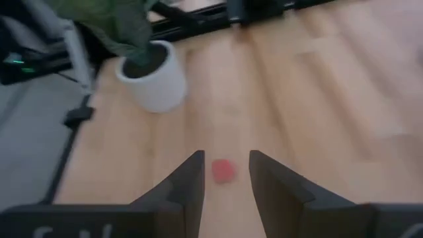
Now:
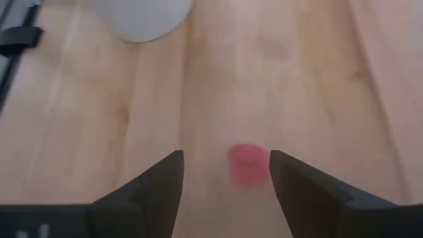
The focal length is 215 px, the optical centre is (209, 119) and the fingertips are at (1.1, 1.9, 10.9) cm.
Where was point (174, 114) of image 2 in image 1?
[181, 148]
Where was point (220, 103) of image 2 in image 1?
[207, 140]
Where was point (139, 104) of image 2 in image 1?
[160, 146]
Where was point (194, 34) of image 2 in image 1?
[190, 107]
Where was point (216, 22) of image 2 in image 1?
[201, 99]
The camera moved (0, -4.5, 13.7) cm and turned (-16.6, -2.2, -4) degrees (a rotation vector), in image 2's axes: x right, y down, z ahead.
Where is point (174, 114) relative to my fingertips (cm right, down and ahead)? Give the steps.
Match in image 1: (181, 148)
Lens distortion: small
Corrected for the turn = (181, 148) rotated by (16.6, 2.2, 4) degrees = (190, 84)
Disparity in y = 84 - 114 = -30 px
Pixels from centre = 84 - 119 = -35 px
Depth = (focal length * move down - pixels from centre * move ahead) / disparity = (215 * (-4.5) - (-35) * 13.7) / (-30) = (-967.5 - (-479.5)) / (-30) = -488 / (-30) = 16.3 cm
Right of the camera = (x - centre x) * depth / focal length = (174 - 209) * 16.3 / 215 = -2.7 cm
Down from the camera = (y - centre y) * depth / focal length = (114 - 119) * 16.3 / 215 = -0.4 cm
Offset = (right, down, depth) - fingertips = (-2.7, -0.4, 16.3) - (1.1, 1.9, 10.9) = (-3.8, -2.3, 5.4) cm
If I closed now, would that point be between the fingertips? no
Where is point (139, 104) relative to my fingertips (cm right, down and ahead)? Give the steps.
Match in image 1: (160, 146)
Lens distortion: small
Corrected for the turn = (160, 146) rotated by (16.6, 2.2, 4) degrees = (169, 80)
Disparity in x = 169 - 139 = 30 px
Pixels from centre = 169 - 209 = -40 px
Depth = (focal length * move right - pixels from centre * move ahead) / disparity = (215 * 0 - (-40) * 13.7) / 30 = (0 - (-548)) / 30 = 548 / 30 = 18.3 cm
Right of the camera = (x - centre x) * depth / focal length = (139 - 209) * 18.3 / 215 = -6.0 cm
Down from the camera = (y - centre y) * depth / focal length = (104 - 119) * 18.3 / 215 = -1.3 cm
Offset = (right, down, depth) - fingertips = (-6.0, -1.3, 18.3) - (1.1, 1.9, 10.9) = (-7.1, -3.2, 7.4) cm
If I closed now, would that point be between the fingertips? no
